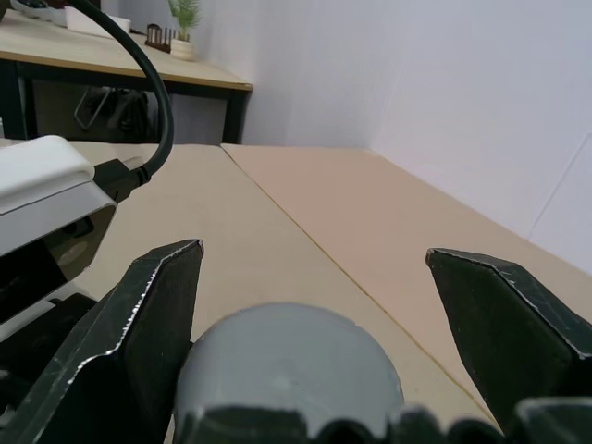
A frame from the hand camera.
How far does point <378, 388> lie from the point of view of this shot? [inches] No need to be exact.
Point <378, 388> sits about 3in away.
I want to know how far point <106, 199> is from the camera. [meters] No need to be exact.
Looks like 0.11m.
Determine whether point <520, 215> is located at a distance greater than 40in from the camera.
No
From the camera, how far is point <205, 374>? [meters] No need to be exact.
I'd estimate 0.07m.
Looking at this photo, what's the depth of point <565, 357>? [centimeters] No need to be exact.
I'd estimate 6cm.
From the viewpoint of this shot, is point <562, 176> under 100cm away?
Yes
